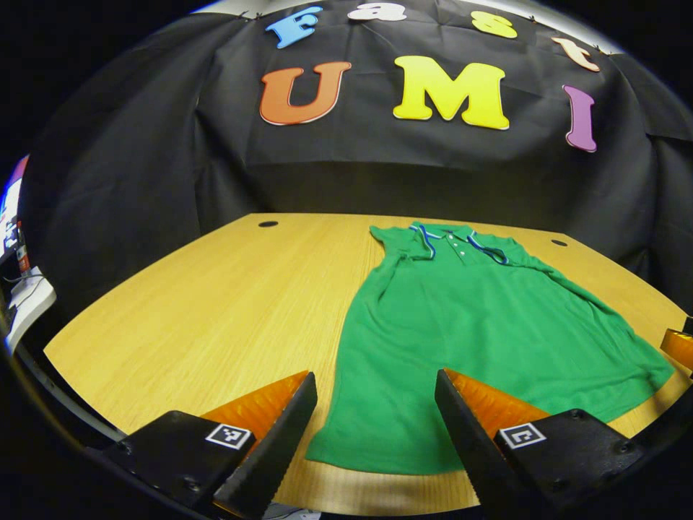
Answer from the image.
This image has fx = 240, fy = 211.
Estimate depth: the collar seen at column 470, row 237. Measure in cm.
44.2 centimetres
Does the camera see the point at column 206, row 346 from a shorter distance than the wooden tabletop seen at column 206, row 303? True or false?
true
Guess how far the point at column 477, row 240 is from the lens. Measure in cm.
44.4 centimetres
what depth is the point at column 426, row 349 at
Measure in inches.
7.3 inches
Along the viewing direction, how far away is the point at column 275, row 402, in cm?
9.7 centimetres
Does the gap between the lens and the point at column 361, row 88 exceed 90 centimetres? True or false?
false
